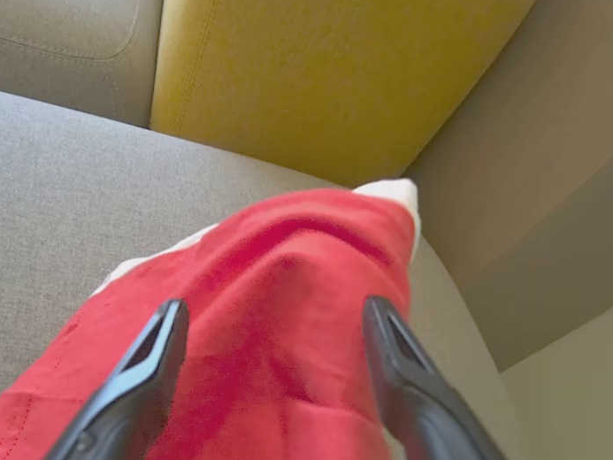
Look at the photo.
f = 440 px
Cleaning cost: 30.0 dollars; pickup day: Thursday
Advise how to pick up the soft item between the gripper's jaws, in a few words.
Pinch a raised fold gently.
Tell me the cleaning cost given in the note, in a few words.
30.0 dollars
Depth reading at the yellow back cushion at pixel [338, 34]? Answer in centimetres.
roughly 42.7 centimeters
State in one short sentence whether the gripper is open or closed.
The gripper is open.
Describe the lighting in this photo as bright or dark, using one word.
Bright
